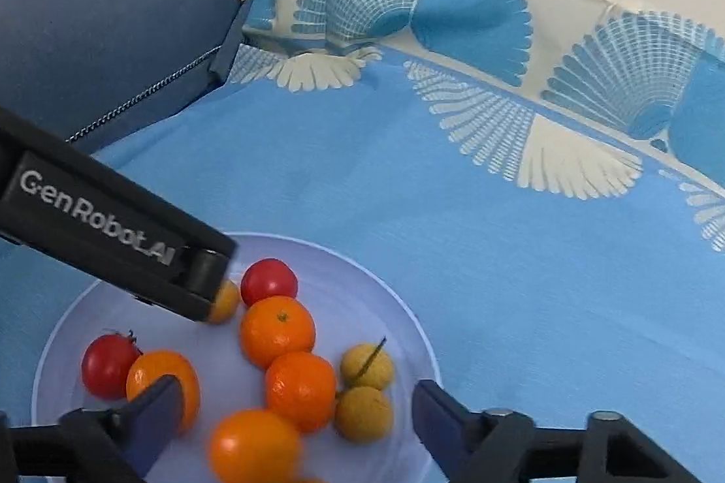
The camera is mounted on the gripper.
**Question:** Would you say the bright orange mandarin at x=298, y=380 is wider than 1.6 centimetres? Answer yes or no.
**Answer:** yes

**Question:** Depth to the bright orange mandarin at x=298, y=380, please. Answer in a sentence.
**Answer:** Seen from the camera, the bright orange mandarin at x=298, y=380 lies at a depth of 20.9 centimetres.

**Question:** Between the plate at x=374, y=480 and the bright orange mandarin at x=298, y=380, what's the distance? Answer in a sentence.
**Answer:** The estimated distance from the bright orange mandarin at x=298, y=380 to the plate at x=374, y=480 is 5.7 centimetres.

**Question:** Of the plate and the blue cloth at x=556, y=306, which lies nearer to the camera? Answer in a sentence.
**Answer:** Between the plate and the blue cloth at x=556, y=306, the one that comes first in depth is the plate.

